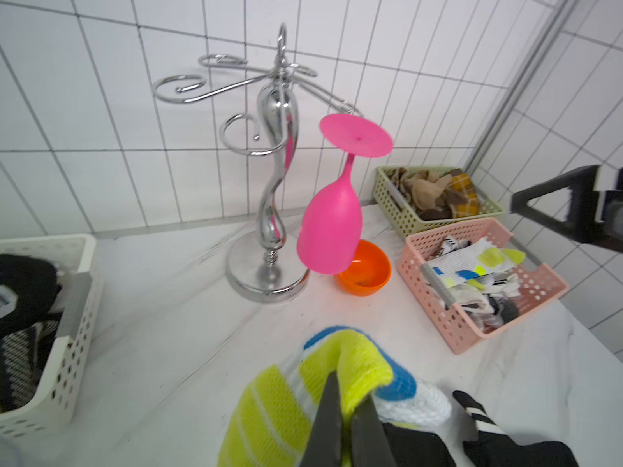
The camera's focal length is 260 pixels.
The estimated distance from the point at <152, 418> to the green basket at <393, 203> is 21.6 inches.
The extra depth of the green basket at <393, 203> over the point at <135, 383> is 10.6 inches.
For the point at <241, 268> versus the point at <27, 331>, closer to the camera is the point at <27, 331>.
Seen from the camera, the point at <152, 418> lies at a depth of 12.7 inches.
Comparing the point at <324, 212> with the point at <111, 277>, the nearer to the camera is the point at <324, 212>.
From the viewpoint of this photo, the point at <426, 160> is 28.3 inches away.
The point at <241, 268> and the point at <111, 277> are 7.4 inches apart.
